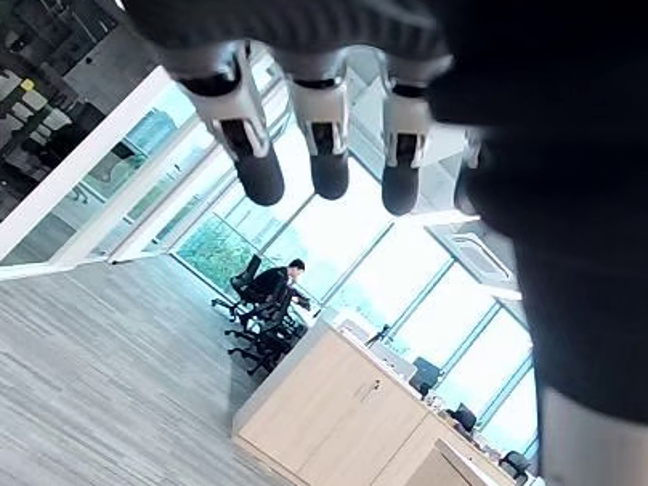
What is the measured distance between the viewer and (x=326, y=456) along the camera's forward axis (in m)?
2.429

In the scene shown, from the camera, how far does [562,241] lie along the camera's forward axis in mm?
54

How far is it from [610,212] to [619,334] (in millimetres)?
15

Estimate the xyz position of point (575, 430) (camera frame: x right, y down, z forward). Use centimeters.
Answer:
(3.4, 2.6, 6.0)

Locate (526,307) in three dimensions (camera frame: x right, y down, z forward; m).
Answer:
(0.030, 0.009, 0.067)

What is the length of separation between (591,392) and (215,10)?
0.230 feet

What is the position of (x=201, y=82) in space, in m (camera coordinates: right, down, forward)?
(-0.028, -0.038, 0.124)

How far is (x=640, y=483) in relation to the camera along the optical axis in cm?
5.7

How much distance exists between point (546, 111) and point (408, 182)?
130mm

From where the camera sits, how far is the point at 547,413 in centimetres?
6.4

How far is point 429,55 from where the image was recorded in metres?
0.070

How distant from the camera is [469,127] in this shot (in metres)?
0.060

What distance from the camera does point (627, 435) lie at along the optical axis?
55 millimetres

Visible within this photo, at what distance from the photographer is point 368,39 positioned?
70 mm

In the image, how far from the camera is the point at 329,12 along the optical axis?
6.4 cm

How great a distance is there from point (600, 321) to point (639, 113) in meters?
0.025

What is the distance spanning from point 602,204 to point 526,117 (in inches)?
0.49
